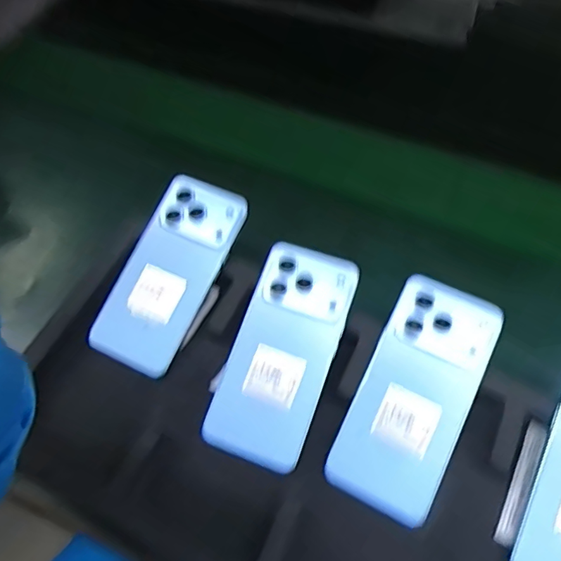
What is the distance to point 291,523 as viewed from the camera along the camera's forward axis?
313 mm

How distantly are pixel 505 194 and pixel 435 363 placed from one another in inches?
12.04

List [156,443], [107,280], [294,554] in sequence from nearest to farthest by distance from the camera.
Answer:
[294,554] → [156,443] → [107,280]

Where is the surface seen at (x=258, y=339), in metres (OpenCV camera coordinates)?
(-0.018, 0.046, 0.376)

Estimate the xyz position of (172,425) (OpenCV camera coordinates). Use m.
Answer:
(-0.081, 0.108, 0.361)

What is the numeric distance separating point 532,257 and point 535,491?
0.998ft

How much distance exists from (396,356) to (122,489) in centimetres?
22.1

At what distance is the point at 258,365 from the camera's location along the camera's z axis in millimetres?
370

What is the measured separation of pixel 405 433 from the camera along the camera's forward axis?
1.128 feet

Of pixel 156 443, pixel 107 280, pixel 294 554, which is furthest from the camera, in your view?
pixel 107 280

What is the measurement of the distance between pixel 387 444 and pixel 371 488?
32 millimetres

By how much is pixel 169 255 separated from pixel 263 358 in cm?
11.9

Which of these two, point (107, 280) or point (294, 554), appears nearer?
point (294, 554)

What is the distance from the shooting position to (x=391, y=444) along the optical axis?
0.34m

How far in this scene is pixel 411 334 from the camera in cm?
36.6

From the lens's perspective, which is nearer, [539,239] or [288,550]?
[288,550]

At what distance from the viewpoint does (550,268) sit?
0.55m

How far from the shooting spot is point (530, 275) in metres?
0.55

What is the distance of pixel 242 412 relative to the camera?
360 millimetres

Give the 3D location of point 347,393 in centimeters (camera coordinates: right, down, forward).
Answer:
(5.0, 8.4, 35.9)

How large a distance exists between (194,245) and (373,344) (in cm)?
16.9

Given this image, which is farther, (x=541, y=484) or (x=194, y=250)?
(x=194, y=250)

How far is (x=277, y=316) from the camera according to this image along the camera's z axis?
1.252 feet
